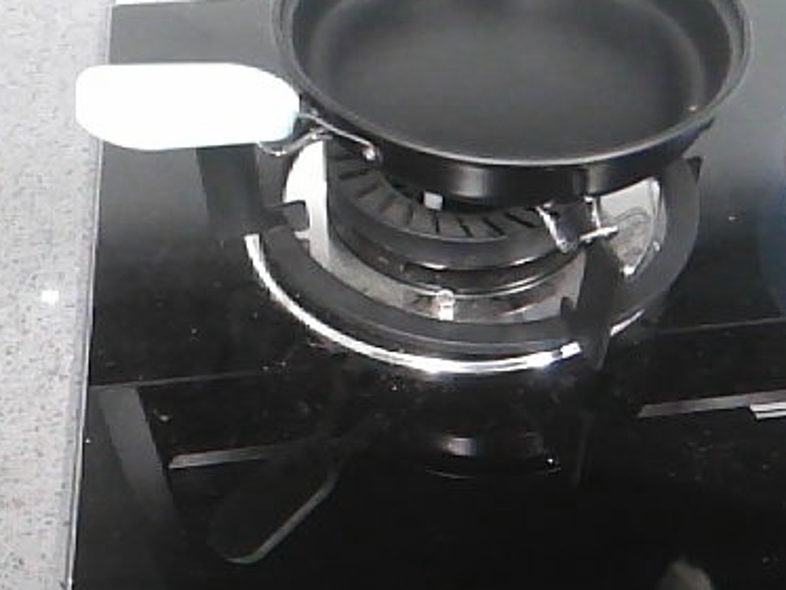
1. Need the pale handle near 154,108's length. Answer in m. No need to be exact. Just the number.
0.06
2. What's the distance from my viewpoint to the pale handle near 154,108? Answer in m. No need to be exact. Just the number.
0.28
